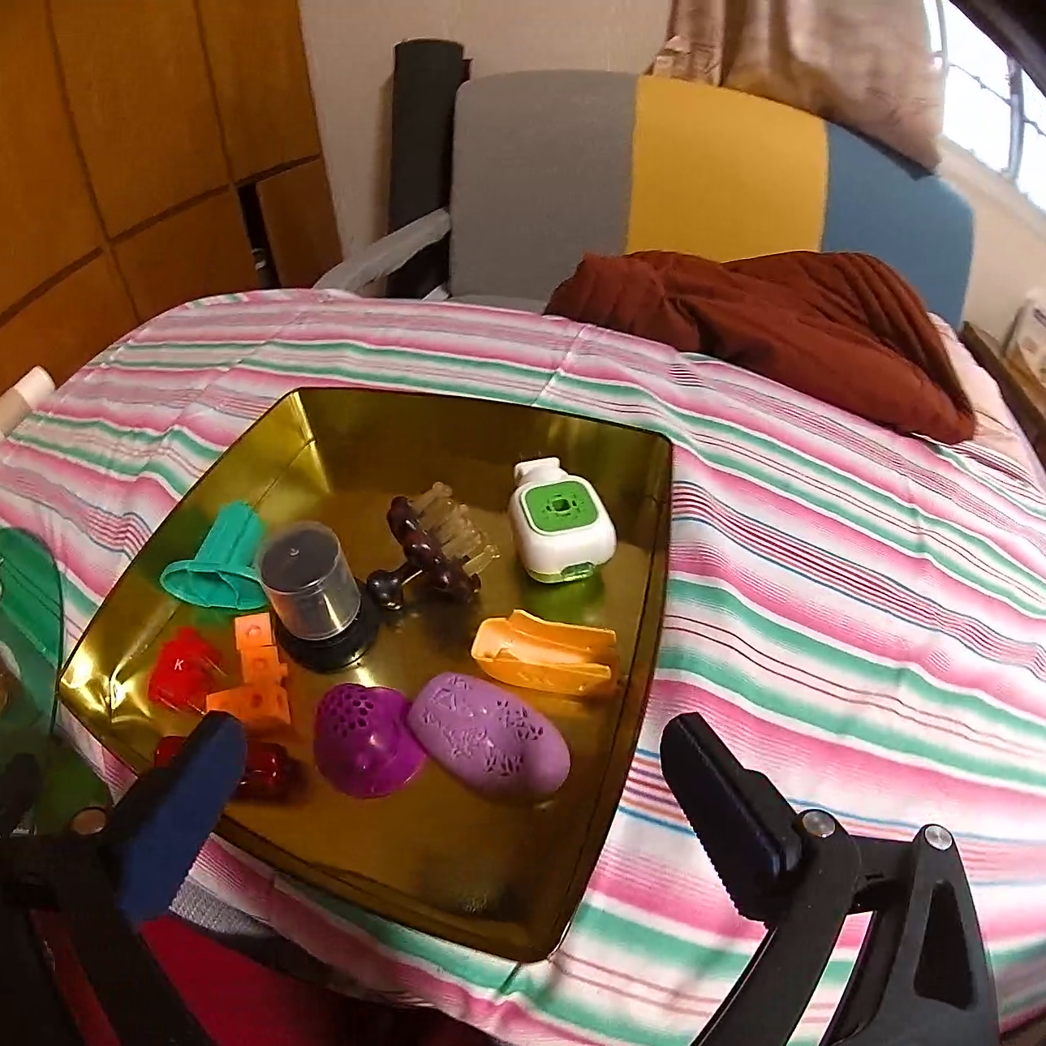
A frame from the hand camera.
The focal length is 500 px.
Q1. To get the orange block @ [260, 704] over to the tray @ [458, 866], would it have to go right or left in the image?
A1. right

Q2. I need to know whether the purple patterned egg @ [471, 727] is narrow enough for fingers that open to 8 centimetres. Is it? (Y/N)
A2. Y

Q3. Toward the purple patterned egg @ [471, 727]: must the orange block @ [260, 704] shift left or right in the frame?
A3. right

